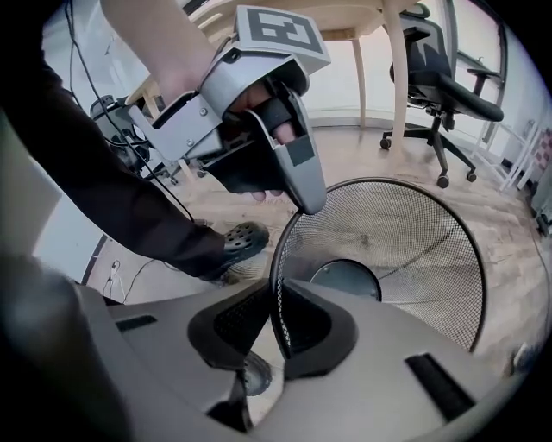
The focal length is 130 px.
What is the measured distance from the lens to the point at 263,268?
0.381 meters

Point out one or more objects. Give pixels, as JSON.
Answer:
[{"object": "mesh wall", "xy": [388, 251]}]

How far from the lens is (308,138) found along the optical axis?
0.073 meters

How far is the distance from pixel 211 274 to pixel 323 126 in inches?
49.24

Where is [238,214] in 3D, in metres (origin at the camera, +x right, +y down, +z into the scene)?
(-0.162, -0.016, 0.537)

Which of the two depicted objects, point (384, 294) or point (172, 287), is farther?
point (172, 287)

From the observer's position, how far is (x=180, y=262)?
0.293 metres

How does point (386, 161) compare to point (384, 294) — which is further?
point (386, 161)

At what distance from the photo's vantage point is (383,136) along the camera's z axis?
56.2 cm

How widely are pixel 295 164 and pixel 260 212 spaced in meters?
0.440

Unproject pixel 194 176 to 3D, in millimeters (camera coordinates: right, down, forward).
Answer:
(-625, -316, 870)

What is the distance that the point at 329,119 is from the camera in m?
0.876

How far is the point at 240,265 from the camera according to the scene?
406mm

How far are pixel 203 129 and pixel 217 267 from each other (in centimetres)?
38.4

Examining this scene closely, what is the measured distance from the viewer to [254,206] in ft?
1.777

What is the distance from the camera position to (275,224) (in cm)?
46.2

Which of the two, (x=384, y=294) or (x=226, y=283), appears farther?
(x=226, y=283)

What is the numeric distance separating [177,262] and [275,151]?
0.375m
